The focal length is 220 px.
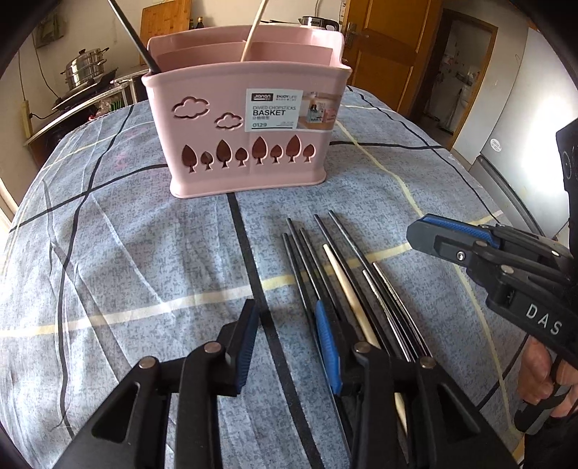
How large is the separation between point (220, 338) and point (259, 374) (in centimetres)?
3.6

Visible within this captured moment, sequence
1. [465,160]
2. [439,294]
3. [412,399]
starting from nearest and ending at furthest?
[412,399] < [439,294] < [465,160]

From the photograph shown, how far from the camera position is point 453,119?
2.42m

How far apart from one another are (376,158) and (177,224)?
22.6 centimetres

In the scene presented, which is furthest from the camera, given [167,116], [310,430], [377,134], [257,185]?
[377,134]

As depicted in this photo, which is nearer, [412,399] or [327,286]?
[412,399]

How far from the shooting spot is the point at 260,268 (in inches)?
5.59

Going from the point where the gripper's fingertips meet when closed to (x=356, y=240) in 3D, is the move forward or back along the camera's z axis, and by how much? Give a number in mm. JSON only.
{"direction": "forward", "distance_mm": 33}

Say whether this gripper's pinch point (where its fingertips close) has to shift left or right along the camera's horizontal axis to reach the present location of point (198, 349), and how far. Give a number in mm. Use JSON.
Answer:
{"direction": "left", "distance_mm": 34}

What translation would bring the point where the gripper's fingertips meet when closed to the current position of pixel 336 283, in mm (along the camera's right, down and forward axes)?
(33, -12, 11)

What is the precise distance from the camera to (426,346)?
118mm

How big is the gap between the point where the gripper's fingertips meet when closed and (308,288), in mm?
18

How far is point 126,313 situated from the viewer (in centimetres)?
11.2

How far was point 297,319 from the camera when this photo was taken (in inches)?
4.93

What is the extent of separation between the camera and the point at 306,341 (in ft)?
0.39

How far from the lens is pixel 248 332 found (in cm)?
9.5

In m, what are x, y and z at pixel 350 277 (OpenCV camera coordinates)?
(0.043, 0.019, 0.144)

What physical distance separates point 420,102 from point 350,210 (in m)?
3.24

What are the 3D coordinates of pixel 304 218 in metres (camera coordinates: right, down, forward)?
(0.014, -0.023, 0.171)

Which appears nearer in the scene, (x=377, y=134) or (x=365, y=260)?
(x=365, y=260)

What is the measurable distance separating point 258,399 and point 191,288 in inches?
3.01

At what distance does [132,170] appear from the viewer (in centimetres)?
18.8

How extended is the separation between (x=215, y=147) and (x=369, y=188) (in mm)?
142

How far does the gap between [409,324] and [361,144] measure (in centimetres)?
22.4

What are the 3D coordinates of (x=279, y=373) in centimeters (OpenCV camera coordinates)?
(-0.3, 6.8, 10.7)

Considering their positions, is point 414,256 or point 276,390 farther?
point 414,256

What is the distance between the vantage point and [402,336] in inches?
4.84
